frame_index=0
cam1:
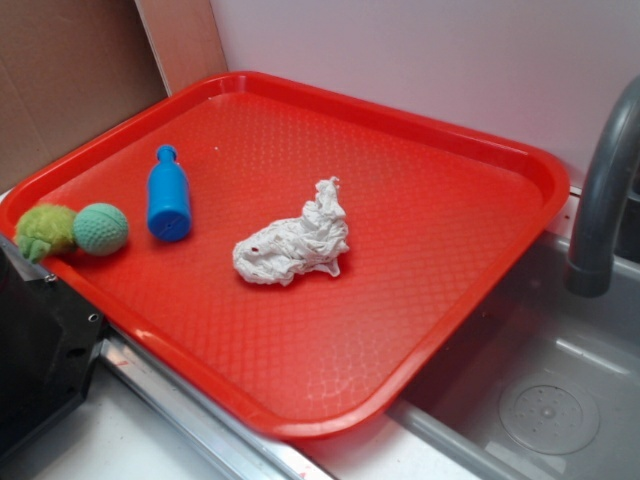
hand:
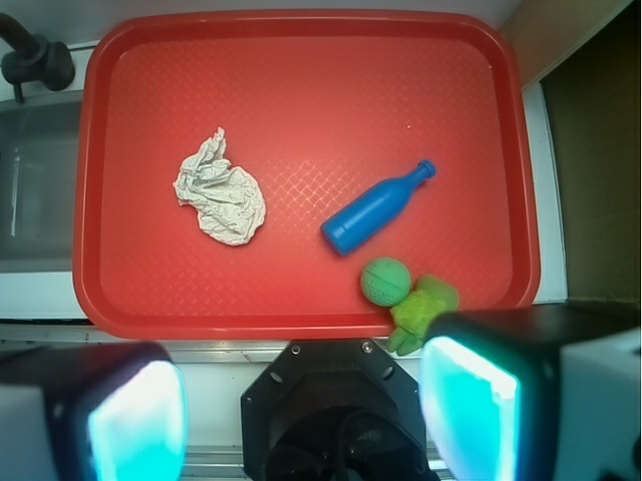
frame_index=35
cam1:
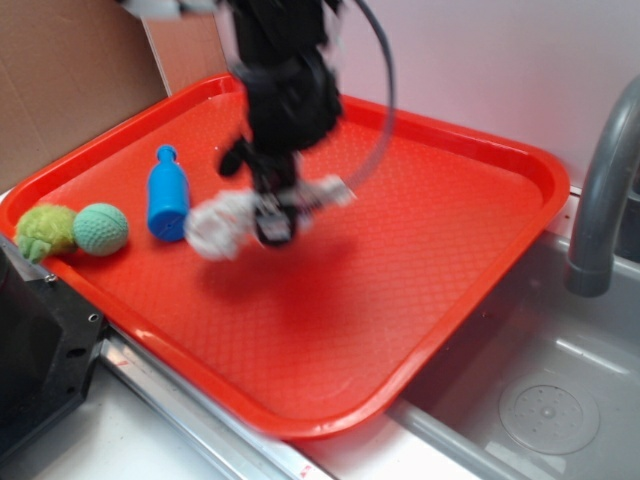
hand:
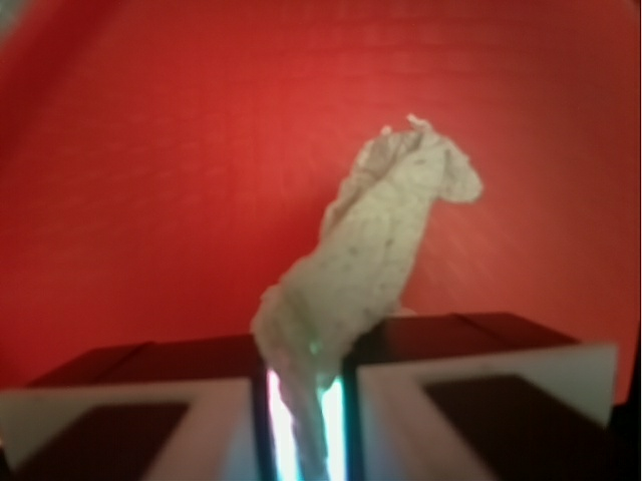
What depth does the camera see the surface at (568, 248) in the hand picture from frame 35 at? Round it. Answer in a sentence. That's 4 inches.
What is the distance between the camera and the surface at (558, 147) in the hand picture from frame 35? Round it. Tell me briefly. Around 4 inches.
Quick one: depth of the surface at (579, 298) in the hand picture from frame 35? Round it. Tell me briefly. About 4 inches from the camera.
